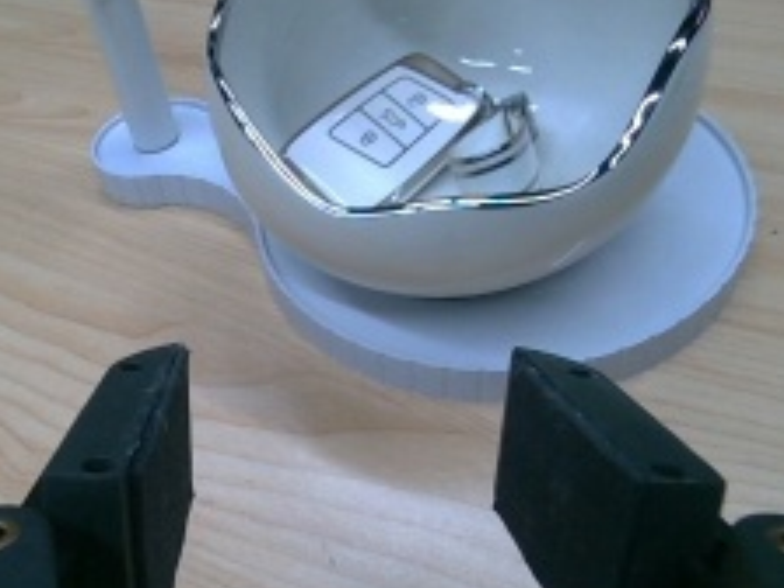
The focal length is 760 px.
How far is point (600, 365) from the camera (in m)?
0.219
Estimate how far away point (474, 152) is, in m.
0.244
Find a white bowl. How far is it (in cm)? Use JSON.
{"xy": [582, 36], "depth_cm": 23.4}
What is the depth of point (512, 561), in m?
0.199
